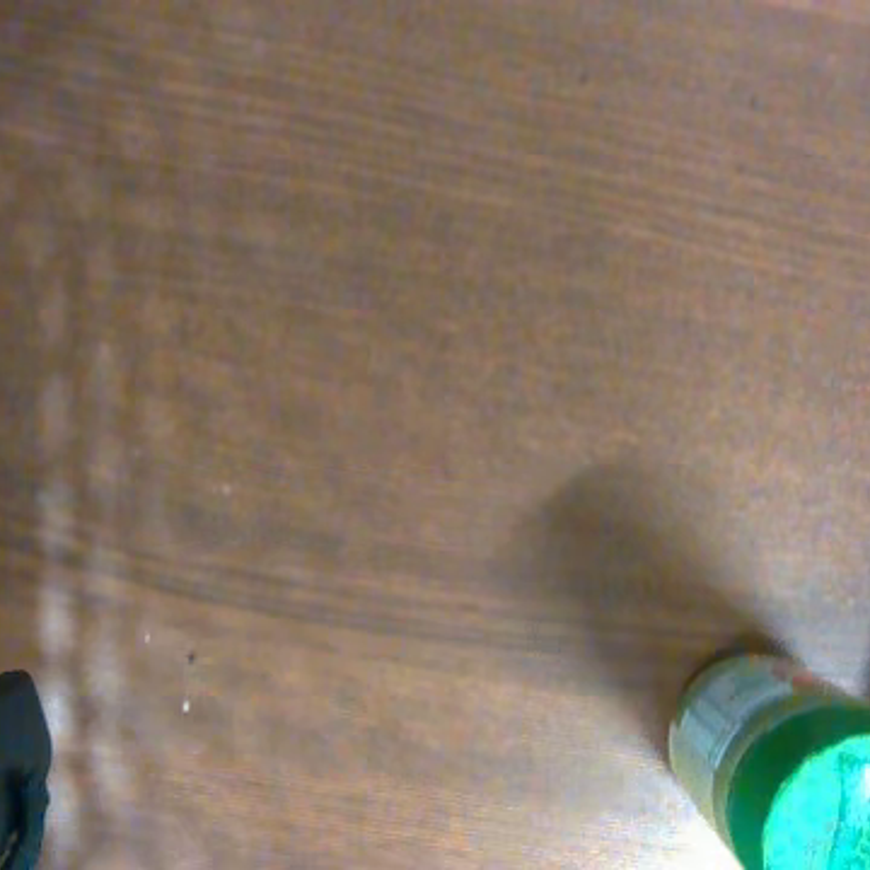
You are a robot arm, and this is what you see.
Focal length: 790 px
Relative to the end effector, the green jar falls on the right.
In the tool frame, the up-or-down offset from the tool line to the green jar is 115 mm down.
